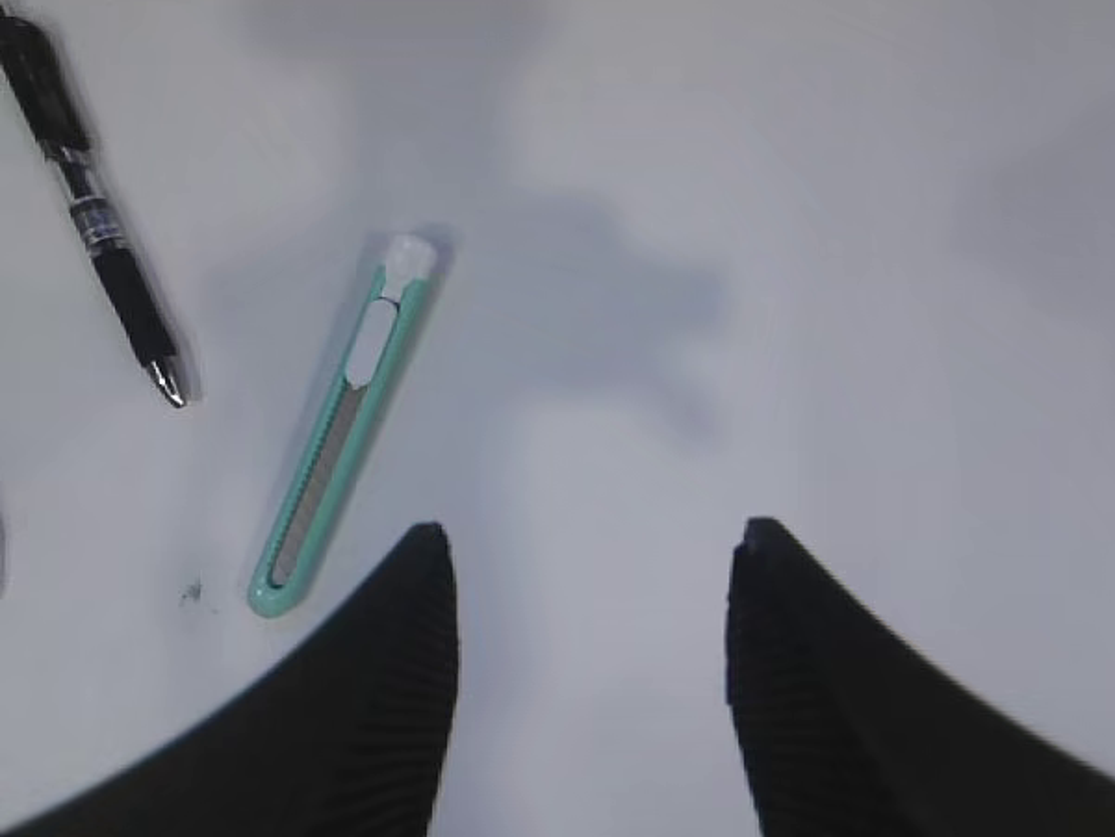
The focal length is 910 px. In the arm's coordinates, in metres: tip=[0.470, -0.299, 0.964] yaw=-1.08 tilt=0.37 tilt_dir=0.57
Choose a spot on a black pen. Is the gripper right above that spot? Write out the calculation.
Black pen: pixel (26, 52)
Going straight down, the gripper lands at: (594, 405)
Offset right in the picture ~ -0.183 m
Offset up in the picture ~ 0.115 m
Picture right, in the arm's axes = (cos(yaw), sin(yaw)) = (cos(-1.08), sin(-1.08)) = (0.471, -0.882)
Picture up, in the arm's axes = (-sin(yaw), cos(yaw)) = (0.882, 0.471)
Move = offset right * picture right + offset up * picture up = -0.183 * (0.471, -0.882) + 0.115 * (0.882, 0.471) = (0.015, 0.216) m
Target = tip + move = (0.470, -0.299) + (0.015, 0.216) = (0.485, -0.083) m
Distance to move = sqrt(0.015**2 + 0.216**2) = 0.217 m
Lined up (within 0.02 m)? 0.217 >= 0.02, so no
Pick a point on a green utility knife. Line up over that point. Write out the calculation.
Green utility knife: pixel (331, 457)
Going straight down, the gripper lands at: (594, 405)
Offset right in the picture ~ -0.083 m
Offset up in the picture ~ -0.016 m
Picture right, in the arm's axes = (cos(yaw), sin(yaw)) = (cos(-1.08), sin(-1.08)) = (0.471, -0.882)
Picture up, in the arm's axes = (-sin(yaw), cos(yaw)) = (0.882, 0.471)
Move = offset right * picture right + offset up * picture up = -0.083 * (0.471, -0.882) + (-0.016) * (0.882, 0.471) = (-0.053, 0.066) m
Target = tip + move = (0.470, -0.299) + (-0.053, 0.066) = (0.417, -0.233) m
Distance to move = sqrt((-0.053)**2 + 0.066**2) = 0.085 m
Lined up to begin with (within 0.02 m)? 0.085 >= 0.02, so no
